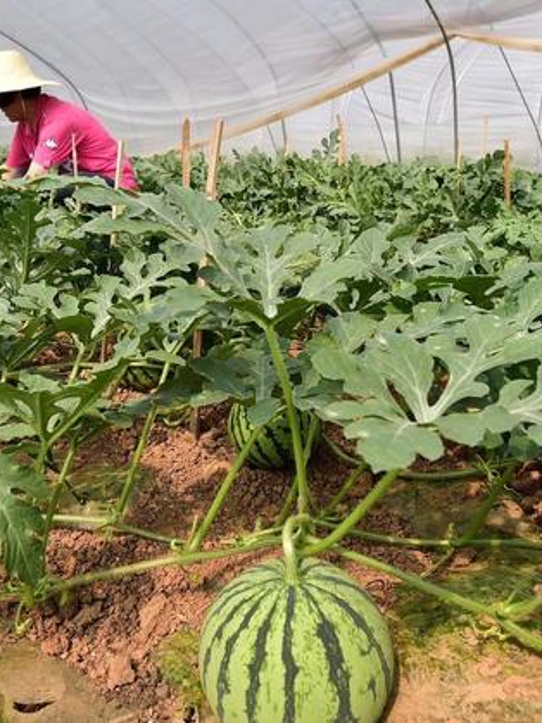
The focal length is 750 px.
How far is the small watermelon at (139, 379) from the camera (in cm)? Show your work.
Endpoints: (123, 377), (160, 377)
Actual size ~ 13.5 cm
Size in pixels = 160 - 123 = 37 px
Depth = focal length * actual size / size in pixels = 750 * 13.5 / 37 = 273.6 cm
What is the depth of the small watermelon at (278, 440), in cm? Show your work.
Endpoints: (227, 431), (319, 431)
Actual size ~ 25.8 cm
Size in pixels = 319 - 227 = 92 px
Depth = focal length * actual size / size in pixels = 750 * 25.8 / 92 = 210.3 cm
